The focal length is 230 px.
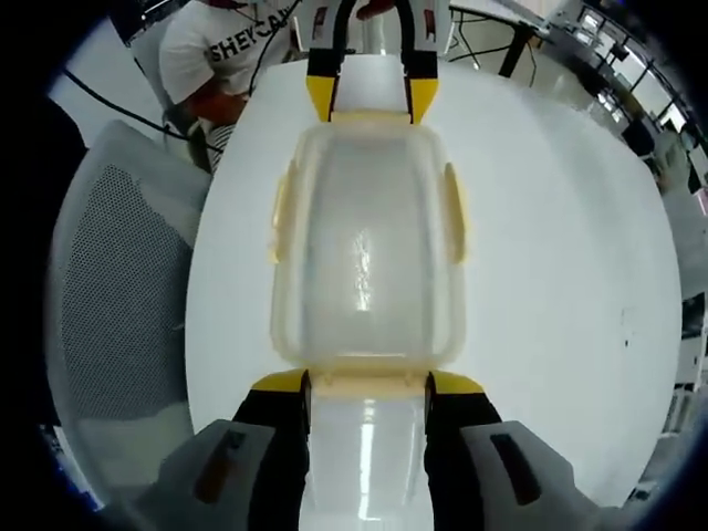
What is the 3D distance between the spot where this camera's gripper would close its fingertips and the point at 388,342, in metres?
0.053

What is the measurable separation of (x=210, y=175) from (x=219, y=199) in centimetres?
5.8

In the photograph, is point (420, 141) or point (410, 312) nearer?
point (410, 312)

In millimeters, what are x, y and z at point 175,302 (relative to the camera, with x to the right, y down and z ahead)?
(-217, 37, 206)

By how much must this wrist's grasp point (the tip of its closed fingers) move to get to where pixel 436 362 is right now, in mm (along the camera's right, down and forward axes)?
(51, 22, 52)

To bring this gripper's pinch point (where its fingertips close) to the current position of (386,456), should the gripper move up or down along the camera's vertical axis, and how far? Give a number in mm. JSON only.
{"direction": "down", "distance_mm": 112}

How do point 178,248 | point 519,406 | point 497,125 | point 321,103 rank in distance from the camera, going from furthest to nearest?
point 497,125
point 178,248
point 519,406
point 321,103

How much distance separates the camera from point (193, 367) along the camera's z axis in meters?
0.182

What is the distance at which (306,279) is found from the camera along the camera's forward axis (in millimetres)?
198

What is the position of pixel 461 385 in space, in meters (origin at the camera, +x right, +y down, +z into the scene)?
(0.042, 0.049, 0.085)

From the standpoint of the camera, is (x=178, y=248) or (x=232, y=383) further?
(x=178, y=248)

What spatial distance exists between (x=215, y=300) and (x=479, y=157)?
0.324 metres

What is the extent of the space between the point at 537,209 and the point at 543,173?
0.071m

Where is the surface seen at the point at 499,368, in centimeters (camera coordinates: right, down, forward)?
(12.5, 9.0, 17.5)

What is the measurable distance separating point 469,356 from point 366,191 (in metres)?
0.173

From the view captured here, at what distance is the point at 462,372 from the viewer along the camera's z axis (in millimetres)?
177

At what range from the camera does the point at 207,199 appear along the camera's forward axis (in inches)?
8.80

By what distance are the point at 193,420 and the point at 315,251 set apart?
23.9 cm

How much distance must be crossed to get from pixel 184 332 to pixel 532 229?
41.5cm

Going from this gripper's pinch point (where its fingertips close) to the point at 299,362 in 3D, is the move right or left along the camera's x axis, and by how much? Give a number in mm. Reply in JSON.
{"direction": "left", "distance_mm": 65}

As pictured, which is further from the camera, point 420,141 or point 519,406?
point 420,141

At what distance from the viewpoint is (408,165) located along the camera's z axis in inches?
8.20

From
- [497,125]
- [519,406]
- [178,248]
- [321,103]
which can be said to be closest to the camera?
[321,103]

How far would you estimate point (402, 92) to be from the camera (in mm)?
252

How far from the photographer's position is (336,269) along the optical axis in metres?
0.193

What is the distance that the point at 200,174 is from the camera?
0.744 feet

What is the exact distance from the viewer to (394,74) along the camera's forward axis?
0.265 metres
